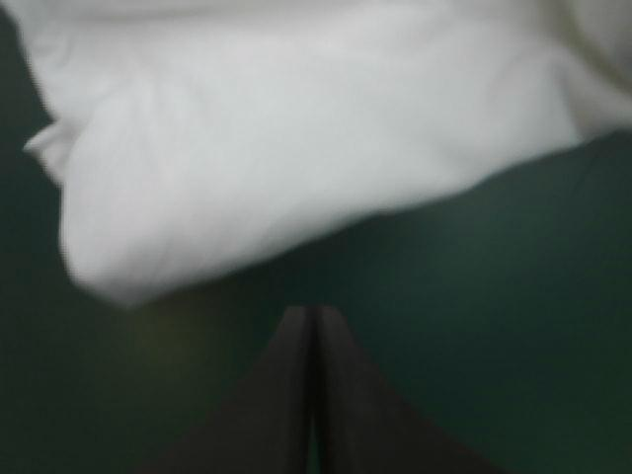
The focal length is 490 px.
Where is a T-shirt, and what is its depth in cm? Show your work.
Pixel: (297, 148)
Edges: (33, 152), (548, 152)
Size in pixels = 548 - 33 = 515 px
True size ~ 23.3 cm
Depth = focal length * true size / size in pixels = 490 * 23.3 / 515 = 22.2 cm
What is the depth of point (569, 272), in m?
0.221
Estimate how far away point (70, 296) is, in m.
0.238
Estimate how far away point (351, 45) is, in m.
0.219
